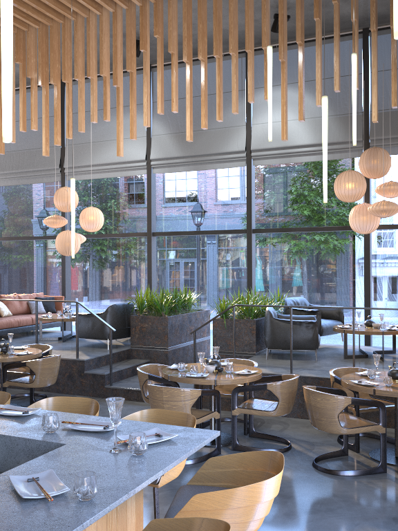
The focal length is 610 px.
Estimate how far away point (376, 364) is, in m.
6.252
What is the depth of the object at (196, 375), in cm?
638.8
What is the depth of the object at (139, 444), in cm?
262.0
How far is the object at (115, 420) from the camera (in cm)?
266.7
